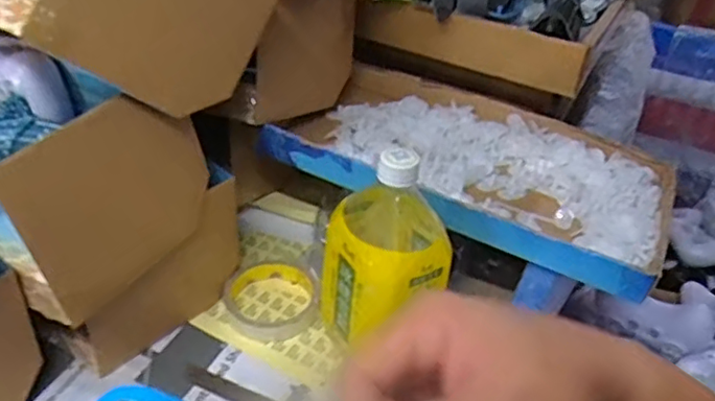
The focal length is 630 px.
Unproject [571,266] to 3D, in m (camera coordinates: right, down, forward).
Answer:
(0.173, 0.054, 0.505)

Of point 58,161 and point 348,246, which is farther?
point 348,246

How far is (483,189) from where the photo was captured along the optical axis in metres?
0.594

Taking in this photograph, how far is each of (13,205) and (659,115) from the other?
41.09 inches

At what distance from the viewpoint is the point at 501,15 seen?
2.097 ft

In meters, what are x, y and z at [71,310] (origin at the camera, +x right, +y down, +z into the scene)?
(-0.198, 0.076, 0.433)

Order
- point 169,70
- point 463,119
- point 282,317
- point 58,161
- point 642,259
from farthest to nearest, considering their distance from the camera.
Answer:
point 463,119 > point 282,317 > point 642,259 > point 169,70 > point 58,161

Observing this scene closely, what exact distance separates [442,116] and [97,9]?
1.211ft

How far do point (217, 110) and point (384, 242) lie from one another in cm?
19.4

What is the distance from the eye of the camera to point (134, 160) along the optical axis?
449 millimetres

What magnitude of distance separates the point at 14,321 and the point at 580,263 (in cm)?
43.6

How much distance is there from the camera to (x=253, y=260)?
64.8 centimetres

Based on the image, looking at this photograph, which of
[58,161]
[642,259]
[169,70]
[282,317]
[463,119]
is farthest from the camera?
[463,119]

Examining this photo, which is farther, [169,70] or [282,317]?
[282,317]

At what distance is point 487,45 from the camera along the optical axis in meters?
0.638

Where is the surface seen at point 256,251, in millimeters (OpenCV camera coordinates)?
(-106, 54, 661)

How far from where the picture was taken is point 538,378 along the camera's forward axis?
0.715 feet

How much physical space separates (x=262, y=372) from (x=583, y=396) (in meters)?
0.359

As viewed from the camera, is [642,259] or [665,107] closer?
[642,259]

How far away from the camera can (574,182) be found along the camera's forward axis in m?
0.606

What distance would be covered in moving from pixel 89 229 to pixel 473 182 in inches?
13.35

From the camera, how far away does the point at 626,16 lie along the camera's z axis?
0.882m

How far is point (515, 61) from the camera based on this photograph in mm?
633
